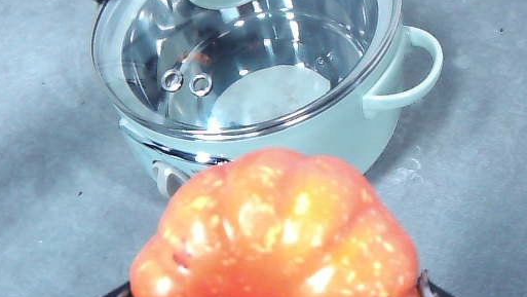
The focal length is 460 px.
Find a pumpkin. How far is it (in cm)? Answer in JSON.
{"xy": [284, 274], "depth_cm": 9.9}
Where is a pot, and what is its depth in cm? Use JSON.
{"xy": [284, 132], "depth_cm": 30.6}
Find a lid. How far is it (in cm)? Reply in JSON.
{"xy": [252, 48], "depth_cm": 48.9}
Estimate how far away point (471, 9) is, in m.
0.50
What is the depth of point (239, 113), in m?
0.47
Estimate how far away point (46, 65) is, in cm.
58.6
